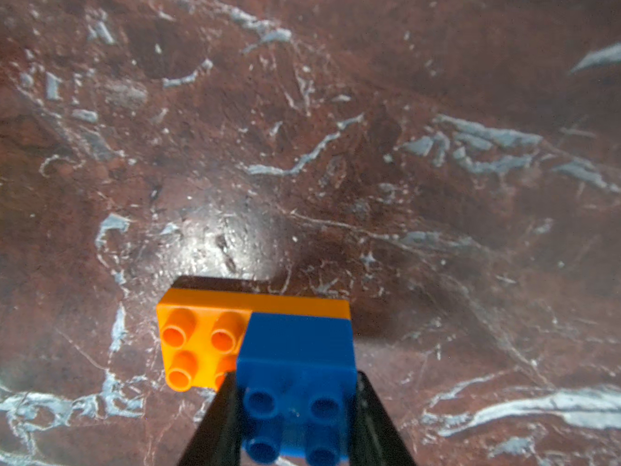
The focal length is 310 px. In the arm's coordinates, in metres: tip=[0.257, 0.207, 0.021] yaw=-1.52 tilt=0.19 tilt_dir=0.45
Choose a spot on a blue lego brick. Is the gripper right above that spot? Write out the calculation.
Blue lego brick: pixel (295, 366)
Where the gripper would land: (294, 386)
Gap right in the image ≈ 0.001 m
Gap up in the image ≈ 0.015 m
Image right, in the arm's axes = (cos(yaw), sin(yaw)) = (cos(-1.52), sin(-1.52)) = (0.051, -0.999)
Image up, in the arm's axes = (-sin(yaw), cos(yaw)) = (0.999, 0.051)
Move = gap right × image right + gap up × image up = 0.001 × (0.051, -0.999) + 0.015 × (0.999, 0.051) = (0.015, 0.000) m
Goal = tip + move = (0.257, 0.207) + (0.015, 0.000) = (0.272, 0.207) m
Length of the move = √(0.015² + 0.000²) = 0.015 m
Lined up (within 0.02 m)? 0.015 < 0.02, so yes
